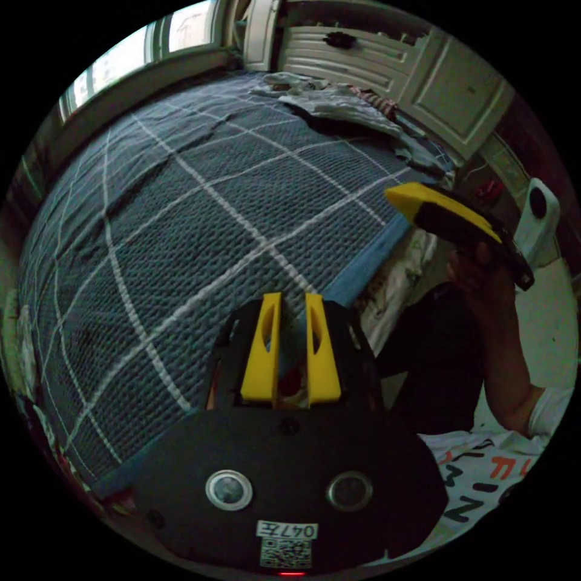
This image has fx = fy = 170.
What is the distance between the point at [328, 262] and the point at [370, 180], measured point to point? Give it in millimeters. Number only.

263

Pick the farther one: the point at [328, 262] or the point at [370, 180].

point at [370, 180]

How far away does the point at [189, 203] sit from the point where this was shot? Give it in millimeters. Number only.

231

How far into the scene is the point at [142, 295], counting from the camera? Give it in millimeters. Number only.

178

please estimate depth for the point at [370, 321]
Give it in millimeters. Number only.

226

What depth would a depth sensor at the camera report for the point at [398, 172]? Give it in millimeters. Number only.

358

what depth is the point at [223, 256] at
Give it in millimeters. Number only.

210

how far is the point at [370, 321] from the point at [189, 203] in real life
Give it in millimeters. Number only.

343

